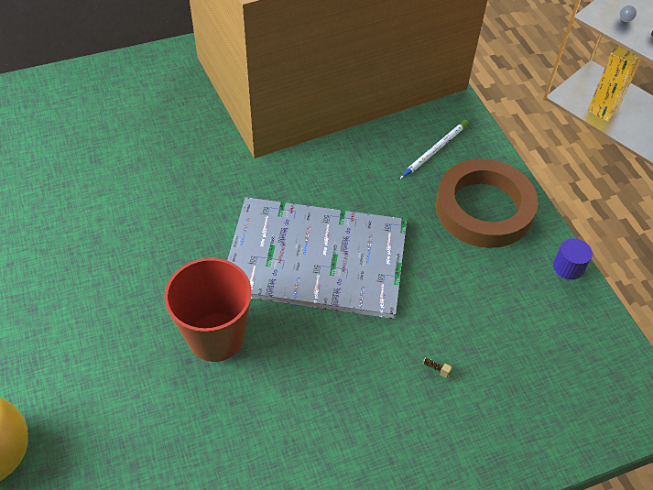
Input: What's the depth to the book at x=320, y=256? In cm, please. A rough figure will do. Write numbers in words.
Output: eighty-three centimetres
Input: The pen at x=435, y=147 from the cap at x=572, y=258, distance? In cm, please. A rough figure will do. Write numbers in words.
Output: twenty-two centimetres
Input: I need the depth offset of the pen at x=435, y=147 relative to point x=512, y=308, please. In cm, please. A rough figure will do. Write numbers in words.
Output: twelve centimetres
